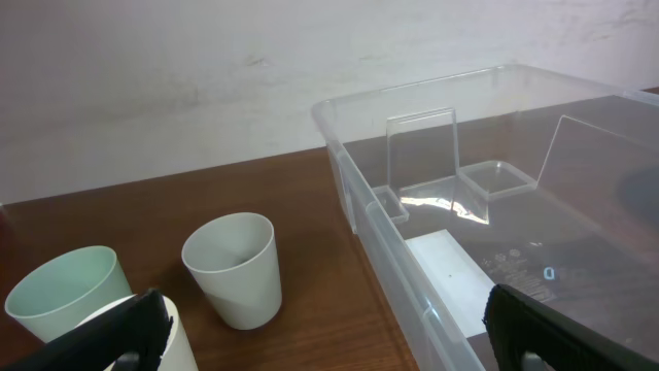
Q1. If the white cup at <230, 247> and the green cup at <78, 282> are sorted by x with reverse=True, which ends up last, the white cup at <230, 247> or the green cup at <78, 282>?
A1. the green cup

Q2. Stitching this image onto the right end of a panorama, would the green cup at <78, 282> sit nearer the stitch line than the far edge?
A2. yes

Q3. As seen from the camera, a string stretched from the gripper to the white cup at <230, 247> would run in which direction, right or left?
A3. left

